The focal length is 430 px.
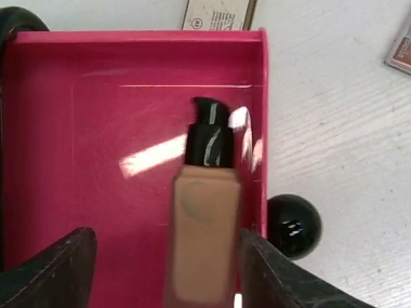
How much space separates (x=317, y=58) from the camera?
0.33 metres

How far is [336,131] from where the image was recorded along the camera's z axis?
1.062 ft

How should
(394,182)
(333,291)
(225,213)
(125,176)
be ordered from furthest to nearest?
(394,182) > (125,176) > (225,213) > (333,291)

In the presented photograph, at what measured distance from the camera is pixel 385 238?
312 millimetres

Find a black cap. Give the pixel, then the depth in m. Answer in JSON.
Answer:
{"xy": [211, 145], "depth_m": 0.185}

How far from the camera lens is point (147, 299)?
0.688 ft

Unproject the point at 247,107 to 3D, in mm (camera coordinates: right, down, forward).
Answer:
(20, -22, 214)

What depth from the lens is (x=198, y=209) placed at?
176 millimetres

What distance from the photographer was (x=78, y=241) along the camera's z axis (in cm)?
12.6

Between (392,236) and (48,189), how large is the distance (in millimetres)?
242

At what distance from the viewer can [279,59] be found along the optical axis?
33.4 centimetres

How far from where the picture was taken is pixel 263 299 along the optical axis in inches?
4.03

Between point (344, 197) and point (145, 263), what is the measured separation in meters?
0.17

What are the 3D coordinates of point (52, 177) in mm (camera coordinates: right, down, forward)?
(-77, 12, 210)

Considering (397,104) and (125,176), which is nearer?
(125,176)

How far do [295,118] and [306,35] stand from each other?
62mm

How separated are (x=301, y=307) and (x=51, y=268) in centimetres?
6.0

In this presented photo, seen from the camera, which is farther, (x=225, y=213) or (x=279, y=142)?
(x=279, y=142)
